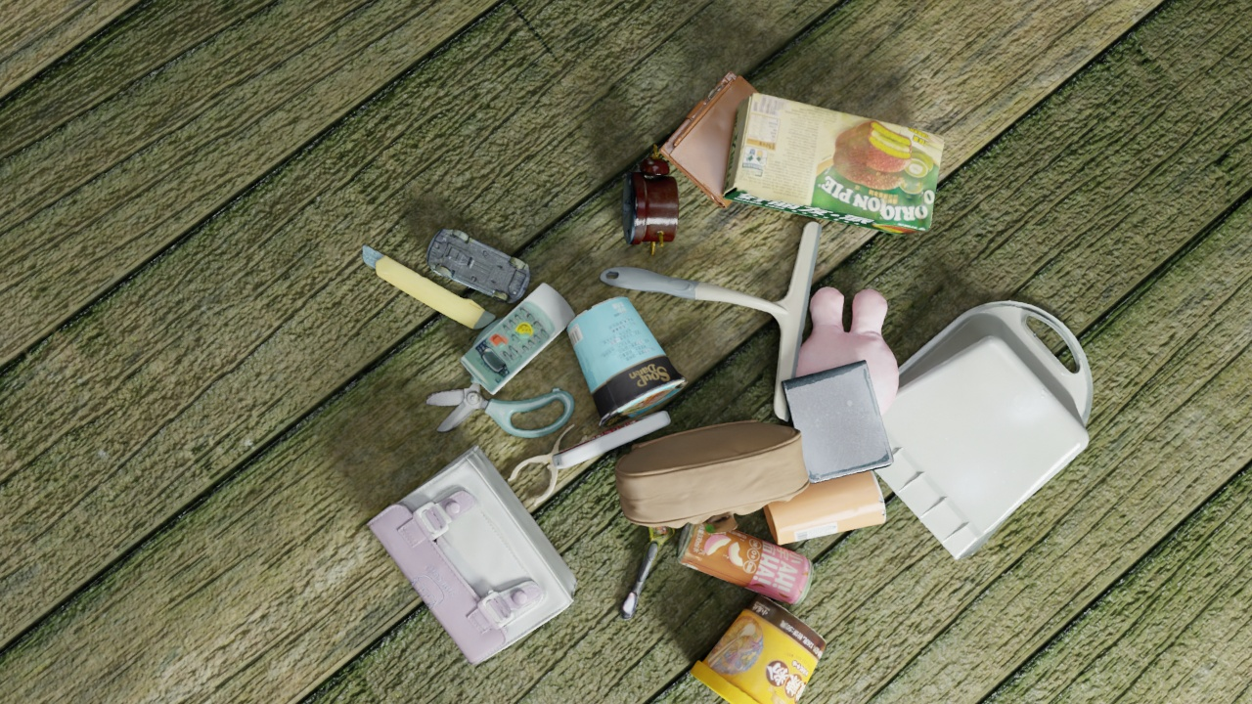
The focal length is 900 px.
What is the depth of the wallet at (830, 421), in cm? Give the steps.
Opposite edges: (823, 371), (853, 474)
Physical span parallel to the image plane: about 11.9 cm
Span in the image = sqrt((853 - 823)^2 + (474 - 371)^2) = 107 px
Distance from the camera = focal length * physical span / span in the image = 900 * 11.9 / 107 = 100.1 cm
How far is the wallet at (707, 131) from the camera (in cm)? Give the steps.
Opposite edges: (754, 88), (683, 173)
Physical span parallel to the image plane: about 13.2 cm
Span in the image = sqrt((754 - 683)^2 + (173 - 88)^2) = 111 px
Distance from the camera = focal length * physical span / span in the image = 900 * 13.2 / 111 = 107.0 cm
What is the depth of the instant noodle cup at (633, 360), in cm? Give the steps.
Opposite edges: (606, 300), (645, 413)
Physical span parallel to the image plane: about 13.4 cm
Span in the image = sqrt((645 - 606)^2 + (413 - 300)^2) = 120 px
Distance from the camera = focal length * physical span / span in the image = 900 * 13.4 / 120 = 100.5 cm
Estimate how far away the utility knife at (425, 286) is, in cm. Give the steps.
Opposite edges: (362, 257), (488, 324)
Physical span parallel to the image plane: about 16.4 cm
Span in the image = sqrt((488 - 362)^2 + (324 - 257)^2) = 143 px
Distance from the camera = focal length * physical span / span in the image = 900 * 16.4 / 143 = 103.2 cm
